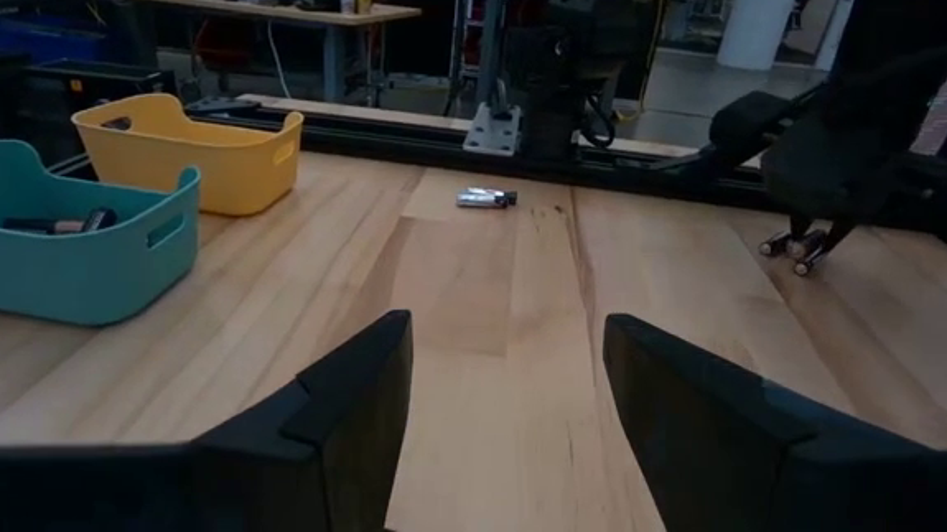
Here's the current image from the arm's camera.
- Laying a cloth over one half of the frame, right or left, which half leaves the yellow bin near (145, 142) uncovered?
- right
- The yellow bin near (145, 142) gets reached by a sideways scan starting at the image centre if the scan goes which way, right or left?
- left
